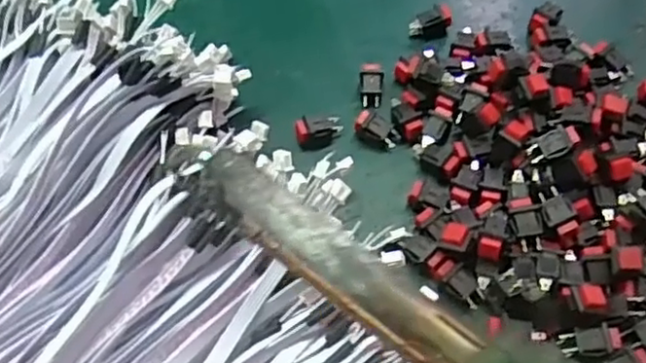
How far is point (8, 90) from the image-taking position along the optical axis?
349mm

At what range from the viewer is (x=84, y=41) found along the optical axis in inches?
14.04

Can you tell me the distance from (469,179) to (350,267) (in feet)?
0.630

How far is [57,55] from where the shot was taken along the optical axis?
0.354m

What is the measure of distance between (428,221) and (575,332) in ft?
0.275

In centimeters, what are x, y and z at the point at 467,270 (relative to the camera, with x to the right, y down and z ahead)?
(6.9, 4.2, 31.9)

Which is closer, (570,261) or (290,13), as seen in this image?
(570,261)

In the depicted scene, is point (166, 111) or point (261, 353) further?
point (166, 111)

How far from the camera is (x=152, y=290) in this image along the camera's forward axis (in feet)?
0.966

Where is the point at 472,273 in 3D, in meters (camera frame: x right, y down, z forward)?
(0.071, 0.044, 0.319)

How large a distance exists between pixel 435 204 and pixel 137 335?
0.155 meters

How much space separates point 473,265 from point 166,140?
160 mm

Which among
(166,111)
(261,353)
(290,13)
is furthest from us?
(290,13)

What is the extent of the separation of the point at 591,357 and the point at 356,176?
0.144m

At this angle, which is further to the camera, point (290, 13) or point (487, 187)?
point (290, 13)

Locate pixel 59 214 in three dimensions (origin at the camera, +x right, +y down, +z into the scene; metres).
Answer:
(-0.124, 0.016, 0.314)

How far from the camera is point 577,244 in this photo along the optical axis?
322mm

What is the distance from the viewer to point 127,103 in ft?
1.062

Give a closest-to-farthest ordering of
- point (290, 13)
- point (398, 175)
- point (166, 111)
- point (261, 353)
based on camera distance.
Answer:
point (261, 353) → point (166, 111) → point (398, 175) → point (290, 13)

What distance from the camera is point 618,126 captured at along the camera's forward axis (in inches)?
13.86

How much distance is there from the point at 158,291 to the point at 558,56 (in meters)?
0.252

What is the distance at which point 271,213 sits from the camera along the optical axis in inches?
6.71

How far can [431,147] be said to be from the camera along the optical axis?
1.163 ft
